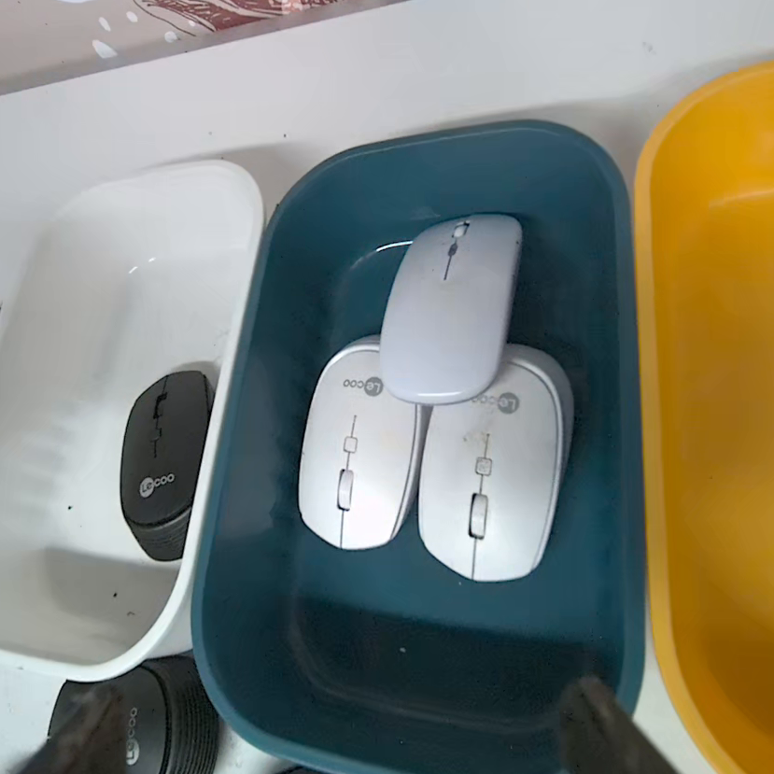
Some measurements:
(1) Planning a pinch grasp: is the white mouse at column 496, row 446 narrower than the 12cm finger gap? True or false?
Solution: true
(2) What's the z-distance of the blue bin from the camera? Roughly is fine. Tell me briefly.
Solution: 27cm from the camera.
(3) How far away does the white mouse at column 496, row 446 sit from the point where this was shot? Roughly is fine. Tell me briefly.
Solution: About 26cm from the camera.
